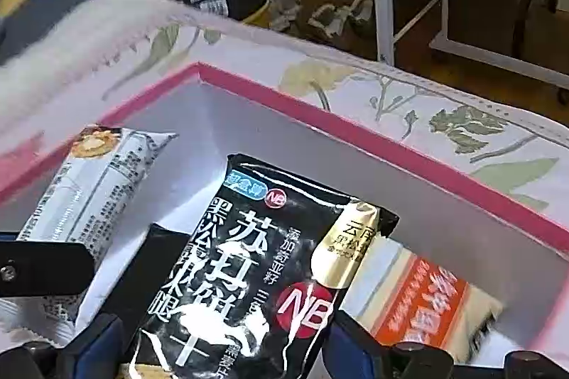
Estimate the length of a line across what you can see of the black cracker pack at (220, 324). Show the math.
True span: about 4.8 cm
Opposite edges: (158, 291), (306, 371)
Span in pixels = sqrt((306 - 158)^2 + (371 - 291)^2) = 168 px
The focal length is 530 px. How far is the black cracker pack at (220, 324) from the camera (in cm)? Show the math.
Depth = focal length * true span / span in pixels = 530 * 4.8 / 168 = 15.1 cm
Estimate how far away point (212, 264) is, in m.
0.15
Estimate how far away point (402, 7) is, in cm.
132.6
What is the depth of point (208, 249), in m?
0.16
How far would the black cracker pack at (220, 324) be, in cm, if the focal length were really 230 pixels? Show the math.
Depth = focal length * true span / span in pixels = 230 * 4.8 / 168 = 6.6 cm
